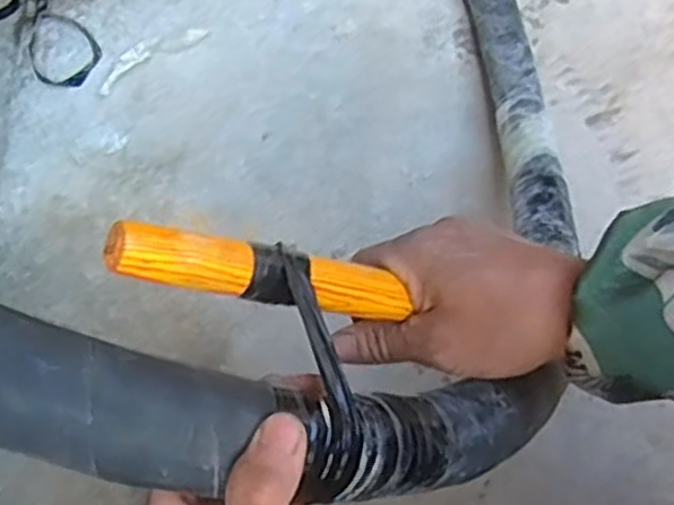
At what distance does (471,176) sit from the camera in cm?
87.9

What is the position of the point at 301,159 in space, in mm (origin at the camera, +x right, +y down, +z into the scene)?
(-40, -100, 852)

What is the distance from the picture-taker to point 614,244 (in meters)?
0.340

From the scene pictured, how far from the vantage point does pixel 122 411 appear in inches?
10.62

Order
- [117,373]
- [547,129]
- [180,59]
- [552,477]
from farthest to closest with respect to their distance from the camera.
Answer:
1. [180,59]
2. [547,129]
3. [552,477]
4. [117,373]

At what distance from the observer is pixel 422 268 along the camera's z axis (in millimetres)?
370

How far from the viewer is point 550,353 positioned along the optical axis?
0.351 m

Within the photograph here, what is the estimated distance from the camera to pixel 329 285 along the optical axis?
0.355m

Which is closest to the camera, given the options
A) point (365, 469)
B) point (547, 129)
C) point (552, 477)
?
point (365, 469)

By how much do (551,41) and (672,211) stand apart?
0.654m

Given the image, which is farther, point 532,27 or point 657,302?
point 532,27

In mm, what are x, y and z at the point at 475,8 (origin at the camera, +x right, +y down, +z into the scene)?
(154, -277, 923)

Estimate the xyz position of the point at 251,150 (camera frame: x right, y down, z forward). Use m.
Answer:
(-0.094, -0.110, 0.843)

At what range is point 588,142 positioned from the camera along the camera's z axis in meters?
0.891

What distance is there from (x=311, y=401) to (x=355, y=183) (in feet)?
1.809

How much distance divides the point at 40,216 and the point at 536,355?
59.1cm

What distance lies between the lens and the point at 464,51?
0.939 meters

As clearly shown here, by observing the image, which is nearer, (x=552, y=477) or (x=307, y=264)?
(x=307, y=264)

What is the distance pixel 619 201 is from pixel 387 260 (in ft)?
1.844

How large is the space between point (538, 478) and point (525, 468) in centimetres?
1.4

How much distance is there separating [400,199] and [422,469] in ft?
1.720

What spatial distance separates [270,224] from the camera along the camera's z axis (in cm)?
82.8

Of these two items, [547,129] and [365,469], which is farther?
[547,129]
